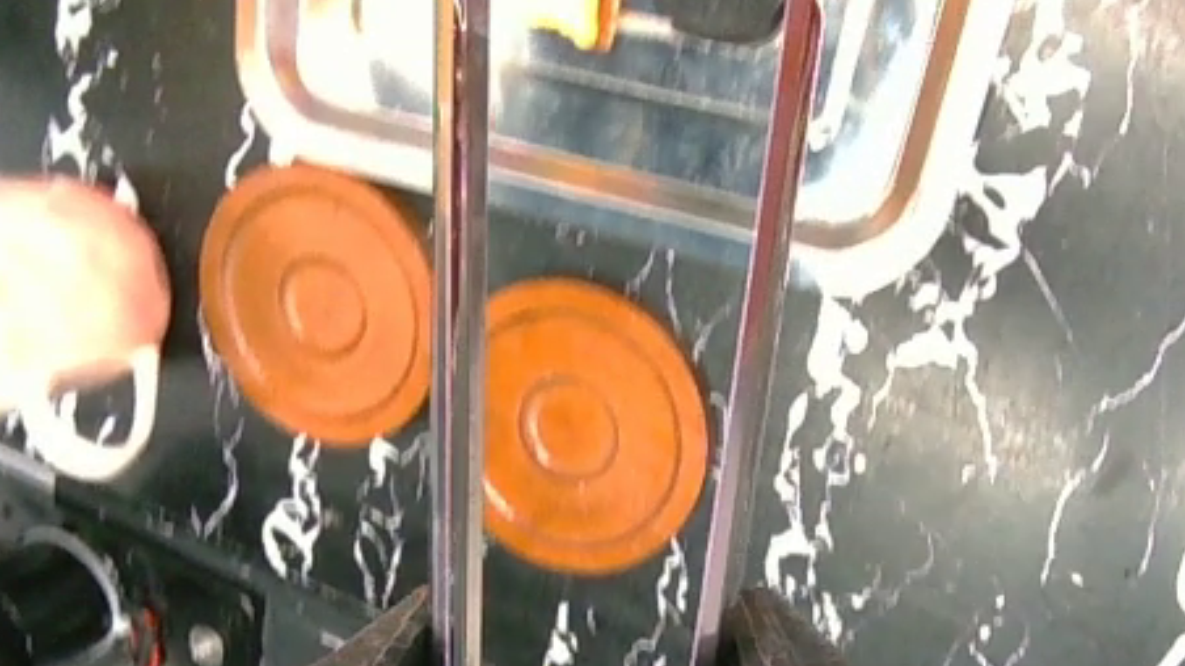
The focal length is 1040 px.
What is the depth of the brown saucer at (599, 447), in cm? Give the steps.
Real span ~ 10.6 cm
Edges: (597, 287), (597, 572)
Span in the image = 572 - 287 = 285 px
Distance from the camera = focal length * real span / span in the image = 1040 * 10.6 / 285 = 38.7 cm
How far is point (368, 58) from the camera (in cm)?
36.4
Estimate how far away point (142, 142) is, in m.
0.411
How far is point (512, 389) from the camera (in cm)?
37.9
